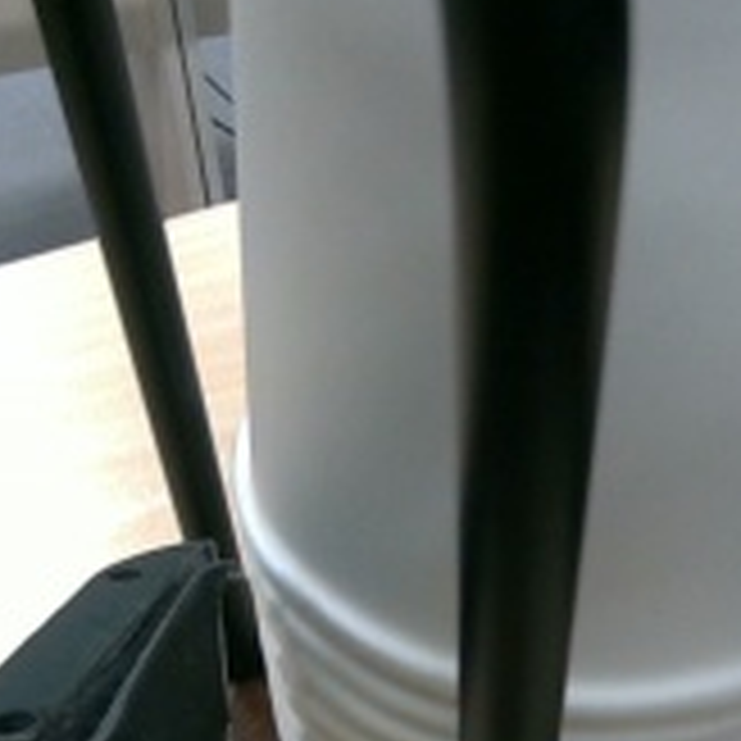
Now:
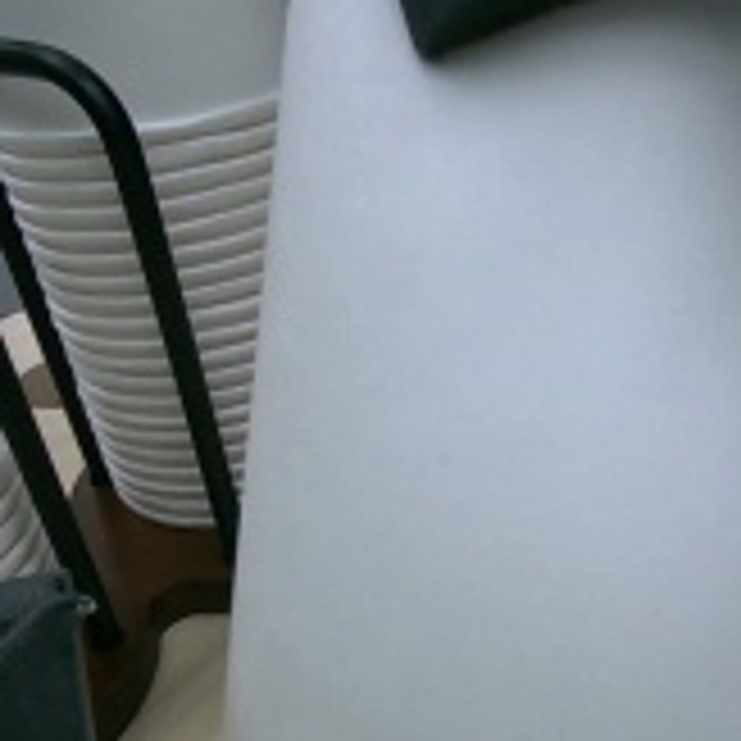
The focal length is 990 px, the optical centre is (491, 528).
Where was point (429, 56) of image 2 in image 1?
out of view
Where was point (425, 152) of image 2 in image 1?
out of view
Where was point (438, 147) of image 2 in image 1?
out of view
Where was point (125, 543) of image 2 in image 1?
out of view
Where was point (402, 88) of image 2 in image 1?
out of view
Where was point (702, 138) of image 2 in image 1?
out of view
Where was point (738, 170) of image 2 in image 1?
out of view
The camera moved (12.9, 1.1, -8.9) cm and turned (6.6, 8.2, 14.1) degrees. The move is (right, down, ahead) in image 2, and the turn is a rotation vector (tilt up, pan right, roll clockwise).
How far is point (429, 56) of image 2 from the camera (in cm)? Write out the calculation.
In image 1: out of view, so can't triangulate
Depth by eye ≈ 7.2 cm
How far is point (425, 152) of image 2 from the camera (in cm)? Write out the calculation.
In image 1: out of view, so can't triangulate
Depth by eye ≈ 7.2 cm
